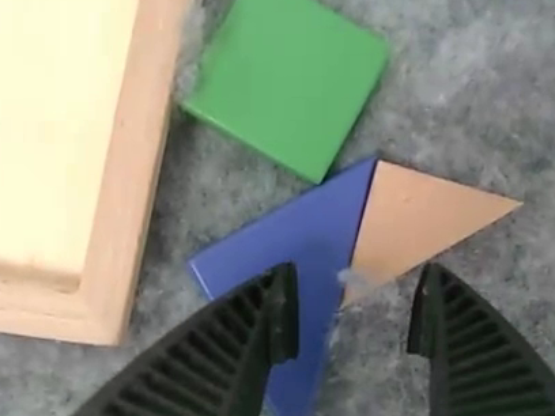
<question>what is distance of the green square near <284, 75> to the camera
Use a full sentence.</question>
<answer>By my estimate, the green square near <284, 75> is 5.4 in from the camera.</answer>
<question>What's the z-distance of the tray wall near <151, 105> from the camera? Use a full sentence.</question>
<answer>Looking through the camera, the tray wall near <151, 105> is about 5.3 in away.</answer>
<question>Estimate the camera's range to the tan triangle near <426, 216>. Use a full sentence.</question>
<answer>By my estimate, the tan triangle near <426, 216> is 5.4 in from the camera.</answer>
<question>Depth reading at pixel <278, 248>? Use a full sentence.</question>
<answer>The z-distance from the camera to pixel <278, 248> is 5.3 in.</answer>
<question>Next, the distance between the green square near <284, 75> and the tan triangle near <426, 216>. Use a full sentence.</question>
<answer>The tan triangle near <426, 216> lies at a distance from the green square near <284, 75> of about 1.8 in.</answer>
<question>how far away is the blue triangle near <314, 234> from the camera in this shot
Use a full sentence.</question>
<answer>Seen from the camera, the blue triangle near <314, 234> lies at a depth of 5.3 in.</answer>
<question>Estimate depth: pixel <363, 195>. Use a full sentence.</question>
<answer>In this image, the depth of pixel <363, 195> is roughly 5.3 in.</answer>
